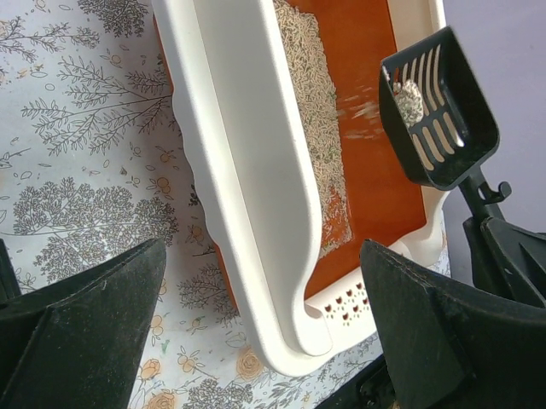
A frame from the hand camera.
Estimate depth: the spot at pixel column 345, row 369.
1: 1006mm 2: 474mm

2

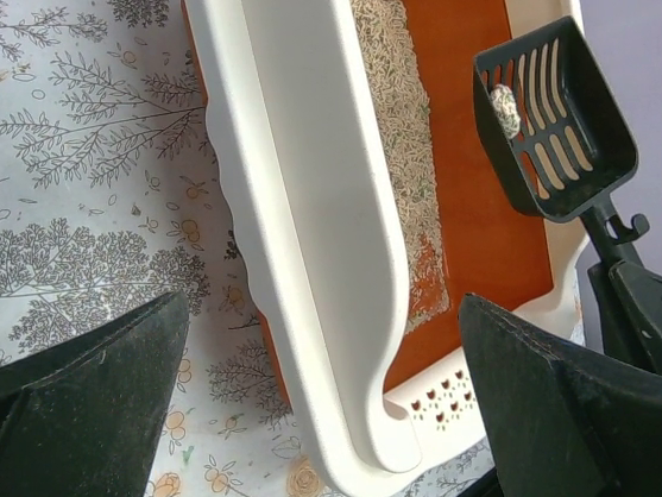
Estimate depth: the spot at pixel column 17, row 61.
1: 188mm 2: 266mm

2

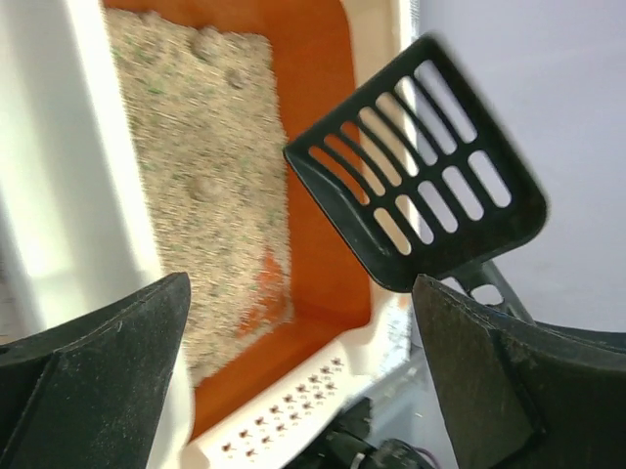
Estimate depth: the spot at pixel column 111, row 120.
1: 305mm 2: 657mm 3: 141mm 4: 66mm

3

